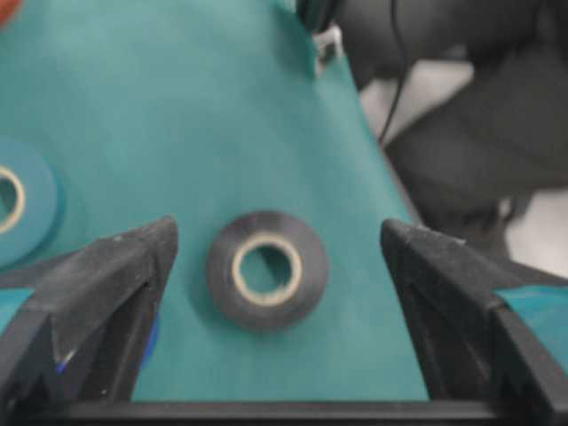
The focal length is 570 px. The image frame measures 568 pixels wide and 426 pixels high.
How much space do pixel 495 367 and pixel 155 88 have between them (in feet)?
0.917

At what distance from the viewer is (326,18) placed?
30.7 centimetres

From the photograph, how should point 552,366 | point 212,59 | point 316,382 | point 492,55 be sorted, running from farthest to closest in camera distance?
point 492,55 > point 212,59 > point 316,382 > point 552,366

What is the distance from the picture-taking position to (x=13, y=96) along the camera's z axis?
32.8 cm

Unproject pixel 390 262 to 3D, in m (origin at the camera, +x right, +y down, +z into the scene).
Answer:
(0.032, 0.015, 0.159)

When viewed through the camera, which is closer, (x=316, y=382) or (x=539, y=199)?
(x=316, y=382)

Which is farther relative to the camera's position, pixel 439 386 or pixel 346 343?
pixel 346 343

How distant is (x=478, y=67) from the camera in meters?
0.708

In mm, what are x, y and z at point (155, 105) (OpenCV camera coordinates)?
(-72, -62, 334)

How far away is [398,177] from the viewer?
2.429 feet

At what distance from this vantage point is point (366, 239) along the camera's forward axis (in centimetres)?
33.0

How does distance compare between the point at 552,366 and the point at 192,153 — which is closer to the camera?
the point at 552,366

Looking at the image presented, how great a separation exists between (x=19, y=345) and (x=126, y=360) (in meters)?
0.043

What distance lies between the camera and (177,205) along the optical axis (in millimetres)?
325

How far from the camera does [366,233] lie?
330 mm

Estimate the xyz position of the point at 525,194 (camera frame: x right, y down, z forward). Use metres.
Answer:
(0.317, -0.018, 0.718)

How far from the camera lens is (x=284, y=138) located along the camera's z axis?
0.337 metres

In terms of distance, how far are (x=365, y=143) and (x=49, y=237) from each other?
0.617 feet

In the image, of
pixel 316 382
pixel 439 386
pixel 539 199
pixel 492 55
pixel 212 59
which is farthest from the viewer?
pixel 539 199

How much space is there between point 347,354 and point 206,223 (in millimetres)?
109

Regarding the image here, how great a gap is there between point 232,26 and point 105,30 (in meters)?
0.077

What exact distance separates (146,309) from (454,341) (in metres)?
0.074

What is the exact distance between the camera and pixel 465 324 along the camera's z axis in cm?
11.1
